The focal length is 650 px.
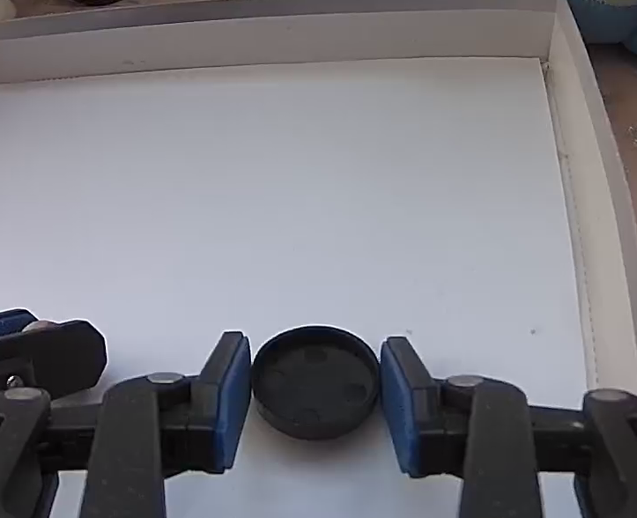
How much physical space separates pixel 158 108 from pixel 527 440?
8.51 inches

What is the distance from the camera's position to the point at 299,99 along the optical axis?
9.72 inches

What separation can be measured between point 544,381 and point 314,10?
0.524 feet

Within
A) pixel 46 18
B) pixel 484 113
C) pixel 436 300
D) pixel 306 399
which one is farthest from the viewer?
pixel 46 18

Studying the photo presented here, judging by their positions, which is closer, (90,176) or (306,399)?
(306,399)

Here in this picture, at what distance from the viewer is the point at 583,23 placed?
0.750ft

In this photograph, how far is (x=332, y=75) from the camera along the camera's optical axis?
0.25 metres

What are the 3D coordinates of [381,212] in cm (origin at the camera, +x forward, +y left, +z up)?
(21.1, -2.0, 1.5)

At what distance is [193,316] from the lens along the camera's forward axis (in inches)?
7.79

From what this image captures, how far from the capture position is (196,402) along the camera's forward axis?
0.10 m

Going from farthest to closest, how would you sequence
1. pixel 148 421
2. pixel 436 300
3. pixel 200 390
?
pixel 436 300 > pixel 200 390 > pixel 148 421

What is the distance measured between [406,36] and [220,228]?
104 millimetres

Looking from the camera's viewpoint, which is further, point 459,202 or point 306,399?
point 459,202

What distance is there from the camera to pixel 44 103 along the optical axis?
27.1 centimetres

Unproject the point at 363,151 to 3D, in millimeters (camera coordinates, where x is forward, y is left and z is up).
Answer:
(227, -16, 37)

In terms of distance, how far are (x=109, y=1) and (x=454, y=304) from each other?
0.26 meters

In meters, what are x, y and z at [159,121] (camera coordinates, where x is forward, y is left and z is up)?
(0.251, 0.063, 0.054)

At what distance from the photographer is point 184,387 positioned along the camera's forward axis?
10.4cm

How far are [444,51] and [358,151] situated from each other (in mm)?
58

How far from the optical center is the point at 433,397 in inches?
4.15

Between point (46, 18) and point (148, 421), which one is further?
point (46, 18)

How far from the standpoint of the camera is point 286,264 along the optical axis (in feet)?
0.67

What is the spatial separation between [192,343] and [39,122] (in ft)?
0.46
